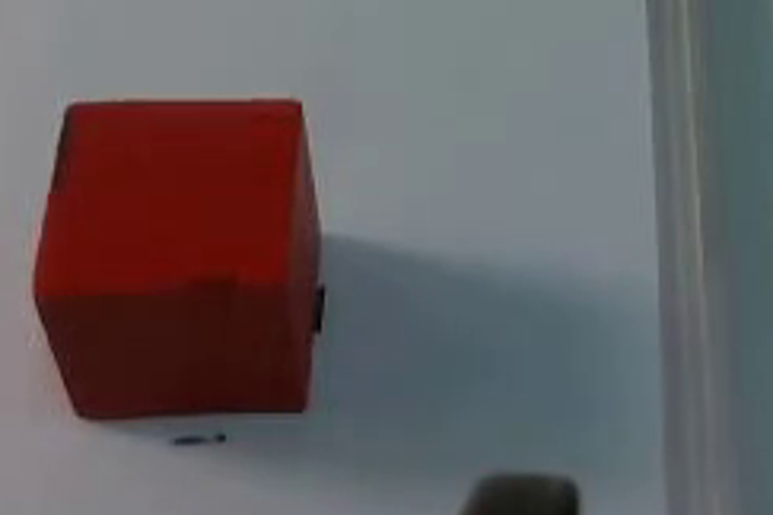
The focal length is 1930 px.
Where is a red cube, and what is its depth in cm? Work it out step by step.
Pixel: (179, 252)
Edge pixels: (174, 104), (180, 416)
Size in the image = sqrt((180 - 174)^2 + (416 - 104)^2) = 312 px
Actual size ≈ 6.6 cm
Depth = focal length * actual size / size in the image = 1930 * 6.6 / 312 = 40.8 cm
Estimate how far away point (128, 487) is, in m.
0.408
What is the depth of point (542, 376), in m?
0.429
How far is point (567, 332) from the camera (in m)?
0.437
